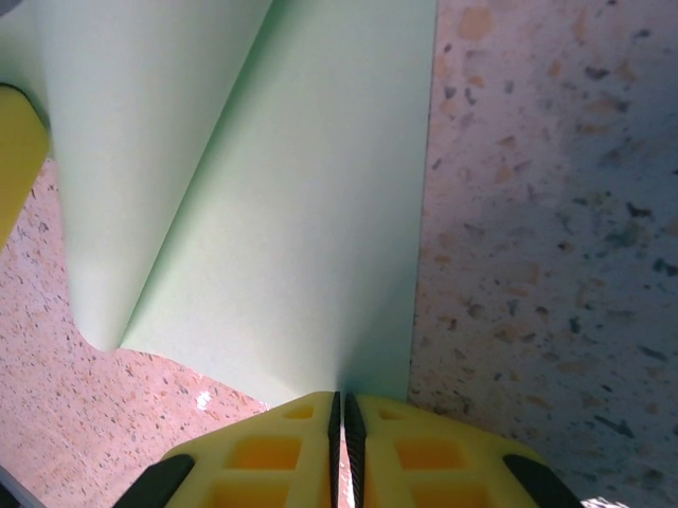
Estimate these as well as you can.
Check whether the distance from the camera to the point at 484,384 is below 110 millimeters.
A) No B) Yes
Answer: B) Yes
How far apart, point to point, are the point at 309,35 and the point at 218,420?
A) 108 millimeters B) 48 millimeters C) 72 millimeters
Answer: A) 108 millimeters
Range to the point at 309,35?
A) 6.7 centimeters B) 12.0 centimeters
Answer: A) 6.7 centimeters
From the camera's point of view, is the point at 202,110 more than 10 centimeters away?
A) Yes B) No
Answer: B) No
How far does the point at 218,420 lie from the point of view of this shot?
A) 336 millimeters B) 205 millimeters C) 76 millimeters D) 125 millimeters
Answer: D) 125 millimeters
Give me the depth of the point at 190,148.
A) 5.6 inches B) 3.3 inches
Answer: B) 3.3 inches
